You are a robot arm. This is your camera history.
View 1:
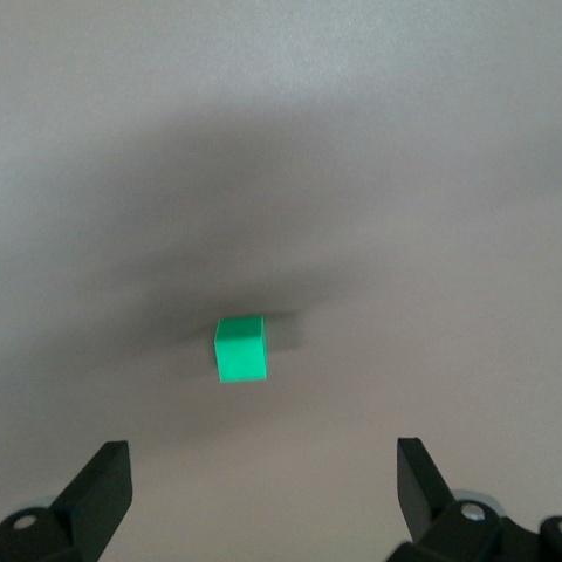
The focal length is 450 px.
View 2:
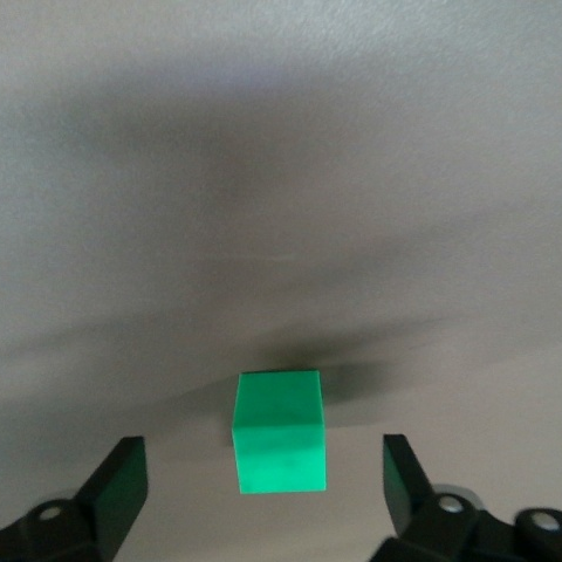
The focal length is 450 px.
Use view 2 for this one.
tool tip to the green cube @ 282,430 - 1.0cm
